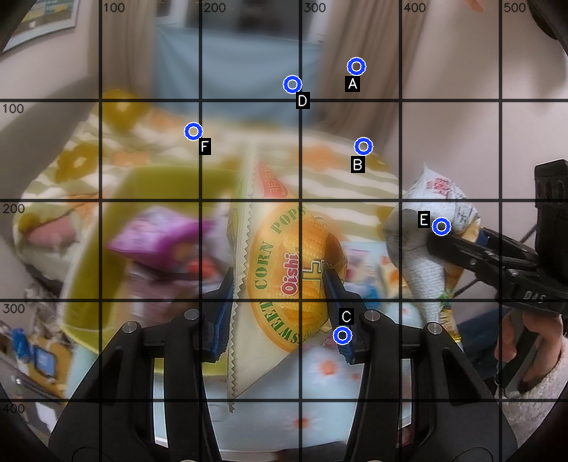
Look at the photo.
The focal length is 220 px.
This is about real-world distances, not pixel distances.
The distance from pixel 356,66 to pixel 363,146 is fifty-five centimetres.
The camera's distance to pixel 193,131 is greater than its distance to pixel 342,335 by ninety-one centimetres.
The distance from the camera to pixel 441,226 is thirteen centimetres.
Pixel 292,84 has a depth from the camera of one hundred thirty-five centimetres.
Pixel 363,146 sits one hundred thirty-six centimetres from the camera.
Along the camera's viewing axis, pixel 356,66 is one hundred three centimetres out.
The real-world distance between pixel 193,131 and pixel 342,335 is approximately one hundred fourteen centimetres.
